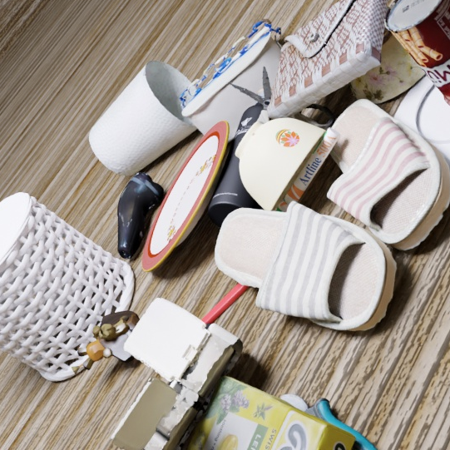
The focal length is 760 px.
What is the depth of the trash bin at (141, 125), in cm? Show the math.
Edge pixels: (103, 165), (188, 80)
Real span across the line of sight ≈ 19.7 cm
Span in pixels = √((188 − 103)² + (165 − 80)²) = 120 px
Distance from the camera = focal length × real span ÷ span in pixels = 760 × 19.7 ÷ 120 = 124.8 cm
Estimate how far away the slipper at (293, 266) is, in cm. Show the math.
Edge pixels: (217, 237), (394, 289)
Real span across the line of sight ≈ 19.0 cm
Span in pixels = √((394 − 217)² + (289 − 237)²) = 184 px
Distance from the camera = focal length × real span ÷ span in pixels = 760 × 19.0 ÷ 184 = 78.5 cm
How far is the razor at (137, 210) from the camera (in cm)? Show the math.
Edge pixels: (151, 178), (117, 250)
Real span across the line of sight ≈ 11.9 cm
Span in pixels = √((151 − 117)² + (250 − 178)²) = 80 px
Distance from the camera = focal length × real span ÷ span in pixels = 760 × 11.9 ÷ 80 = 113.0 cm
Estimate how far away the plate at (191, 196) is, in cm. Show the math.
Edge pixels: (228, 123), (145, 271)
Real span across the line of sight ≈ 23.2 cm
Span in pixels = √((228 − 145)² + (271 − 123)²) = 170 px
Distance from the camera = focal length × real span ÷ span in pixels = 760 × 23.2 ÷ 170 = 103.7 cm
